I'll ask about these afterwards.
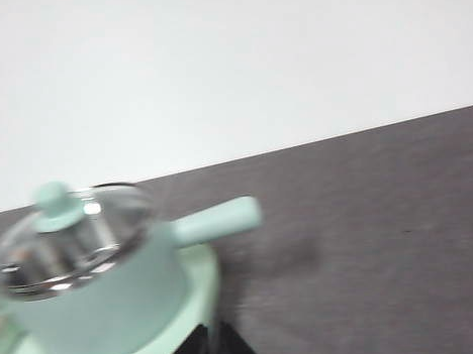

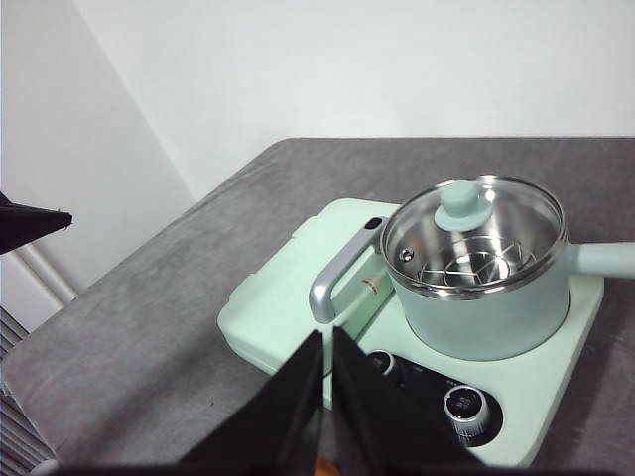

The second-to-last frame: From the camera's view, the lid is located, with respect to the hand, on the left.
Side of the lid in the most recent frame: right.
